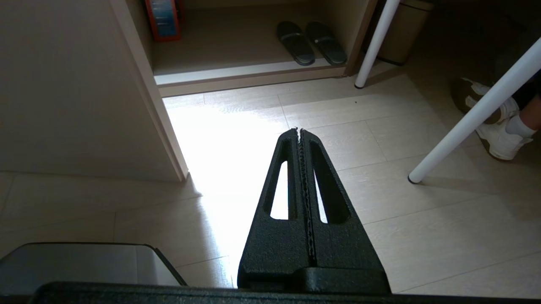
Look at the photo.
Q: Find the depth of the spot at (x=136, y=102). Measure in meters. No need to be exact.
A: Roughly 0.57 m.
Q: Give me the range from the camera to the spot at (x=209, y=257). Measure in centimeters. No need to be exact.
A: Around 77 cm.
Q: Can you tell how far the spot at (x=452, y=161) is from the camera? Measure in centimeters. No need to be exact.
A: About 97 cm from the camera.
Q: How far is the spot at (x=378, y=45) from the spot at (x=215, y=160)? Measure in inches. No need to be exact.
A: About 29 in, straight-line.
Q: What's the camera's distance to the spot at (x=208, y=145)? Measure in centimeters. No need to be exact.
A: Close to 96 cm.
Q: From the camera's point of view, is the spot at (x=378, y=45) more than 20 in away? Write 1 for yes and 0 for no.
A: 1
